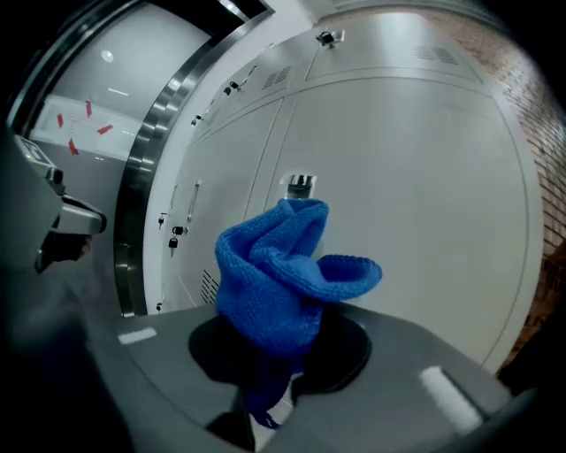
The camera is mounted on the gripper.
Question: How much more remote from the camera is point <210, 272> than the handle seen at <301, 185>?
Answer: 7.7 cm.

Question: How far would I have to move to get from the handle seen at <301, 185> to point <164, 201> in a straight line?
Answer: 66.8 cm.

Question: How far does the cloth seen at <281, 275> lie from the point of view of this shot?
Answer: 5.4 cm.

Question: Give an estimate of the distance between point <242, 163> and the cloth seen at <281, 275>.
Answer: 19.5 cm.

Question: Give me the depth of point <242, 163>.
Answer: 19.5 cm.

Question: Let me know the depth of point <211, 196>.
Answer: 23.7 cm.

